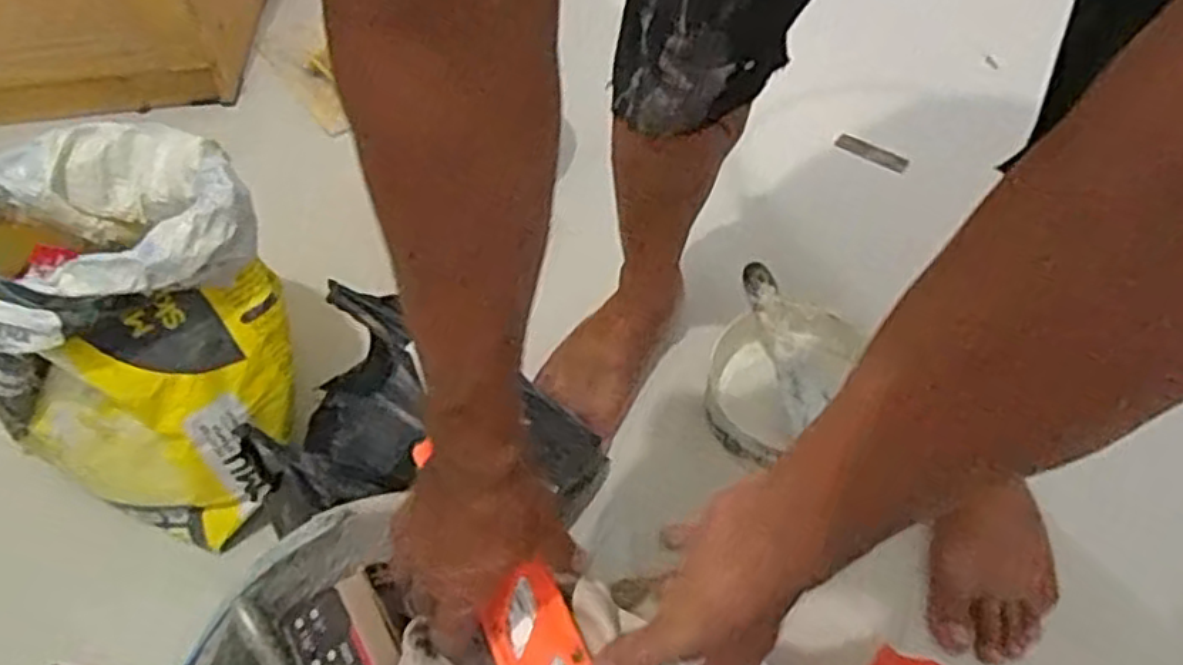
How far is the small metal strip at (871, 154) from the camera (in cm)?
119.9
